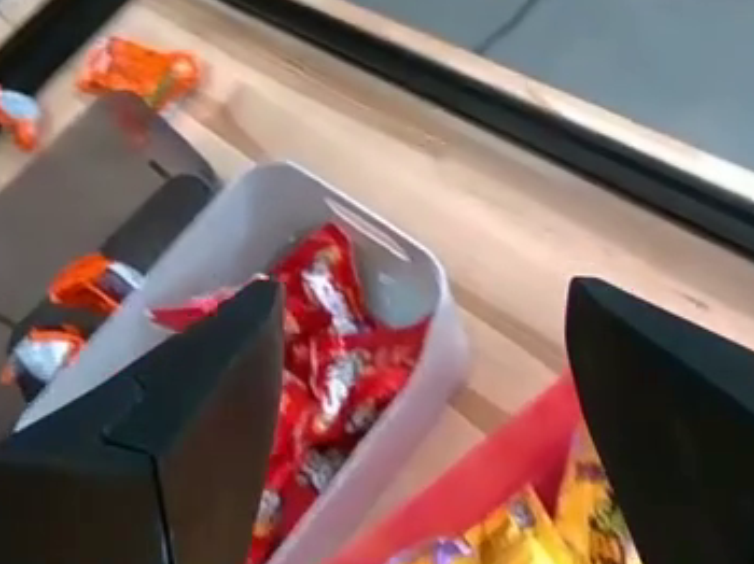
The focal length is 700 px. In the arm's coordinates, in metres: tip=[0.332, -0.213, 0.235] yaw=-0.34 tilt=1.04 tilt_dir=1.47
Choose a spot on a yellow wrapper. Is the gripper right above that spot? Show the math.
Yellow wrapper: pixel (593, 528)
Spot straight below the gripper: (603, 545)
Error right in the image ≈ -0.003 m
Error up in the image ≈ 0.006 m
Image right, in the arm's axes = (cos(yaw), sin(yaw)) = (cos(-0.34), sin(-0.34)) = (0.943, -0.333)
Image up, in the arm's axes = (-sin(yaw), cos(yaw)) = (0.333, 0.943)
Move = error right · image right + error up · image up = -0.003 · (0.943, -0.333) + 0.006 · (0.333, 0.943) = (-0.001, 0.007) m
Goal = tip + move = (0.332, -0.213) + (-0.001, 0.007) = (0.331, -0.206) m
Length of the move = √((-0.001)² + 0.007²) = 0.007 m
Lined up (within 0.02 m)? 0.007 < 0.02, so yes
